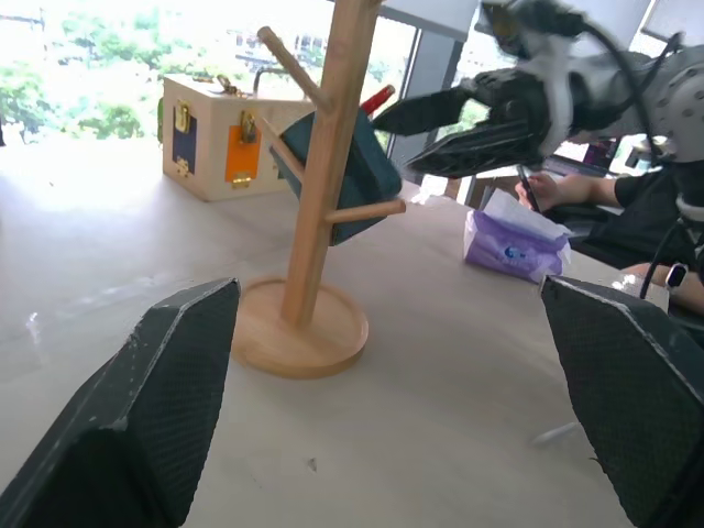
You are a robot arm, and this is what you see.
the mug at (369, 165) z distance from camera (inches) = 12
the post at (319, 188) depth value (inches) = 11
closer: the point at (33, 387) or the point at (650, 317) = point at (650, 317)
depth reading for the point at (378, 103) (inches) = 12
distance from the point at (122, 314) to the mug at (369, 165) (inches) = 8
the point at (262, 103) observed depth (inches) = 19
depth to the point at (122, 314) (inches) = 12
shallower of the point at (28, 328) and the point at (194, 182) = point at (28, 328)
